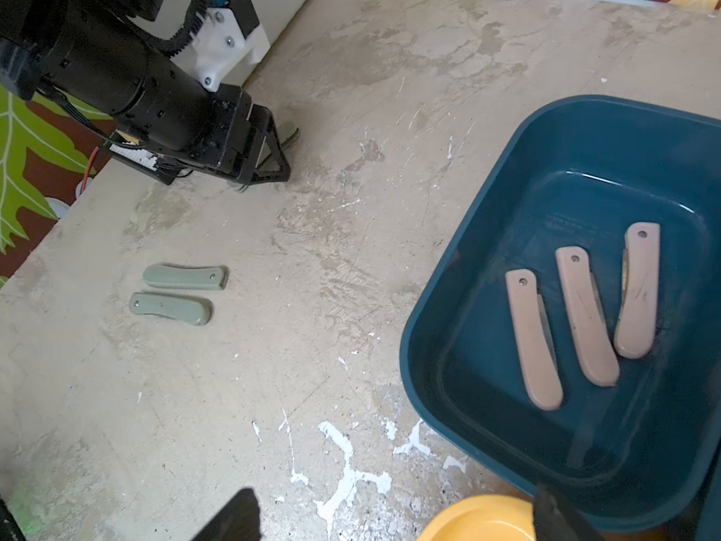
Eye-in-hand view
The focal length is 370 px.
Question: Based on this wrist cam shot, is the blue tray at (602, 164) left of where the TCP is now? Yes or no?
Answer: No.

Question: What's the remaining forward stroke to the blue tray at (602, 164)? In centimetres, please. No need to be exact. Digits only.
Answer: 24

